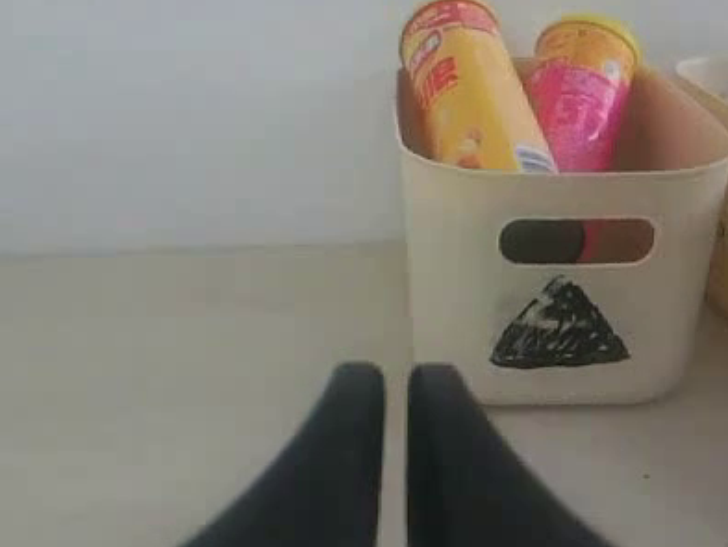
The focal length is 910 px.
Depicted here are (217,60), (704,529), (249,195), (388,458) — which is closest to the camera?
(704,529)

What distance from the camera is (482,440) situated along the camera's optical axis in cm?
9.5

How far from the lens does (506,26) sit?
2.030ft

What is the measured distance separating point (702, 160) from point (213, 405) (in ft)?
0.992

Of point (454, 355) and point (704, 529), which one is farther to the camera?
point (454, 355)

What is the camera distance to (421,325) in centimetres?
50.6

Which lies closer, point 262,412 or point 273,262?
point 262,412

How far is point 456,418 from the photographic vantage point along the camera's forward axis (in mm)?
100

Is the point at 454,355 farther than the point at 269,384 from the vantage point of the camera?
No

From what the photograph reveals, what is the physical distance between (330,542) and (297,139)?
597 mm

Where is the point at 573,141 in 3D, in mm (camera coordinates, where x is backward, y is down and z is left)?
(-546, -80, -127)

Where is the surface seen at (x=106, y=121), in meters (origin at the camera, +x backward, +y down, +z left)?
(-0.646, -0.107, 0.180)

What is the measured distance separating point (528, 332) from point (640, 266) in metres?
0.067

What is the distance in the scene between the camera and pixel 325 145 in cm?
66.1

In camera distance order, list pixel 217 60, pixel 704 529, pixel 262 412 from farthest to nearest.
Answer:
pixel 217 60 > pixel 262 412 > pixel 704 529

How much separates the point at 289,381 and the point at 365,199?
0.190m

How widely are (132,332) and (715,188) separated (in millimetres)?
369

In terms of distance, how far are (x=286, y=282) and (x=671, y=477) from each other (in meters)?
0.309

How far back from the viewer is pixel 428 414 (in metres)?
0.101

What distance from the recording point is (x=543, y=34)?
23.94 inches

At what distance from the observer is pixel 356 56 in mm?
627

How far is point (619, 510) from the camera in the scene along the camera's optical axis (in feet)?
1.407

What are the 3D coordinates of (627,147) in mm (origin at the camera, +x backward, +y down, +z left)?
(-589, -83, -173)
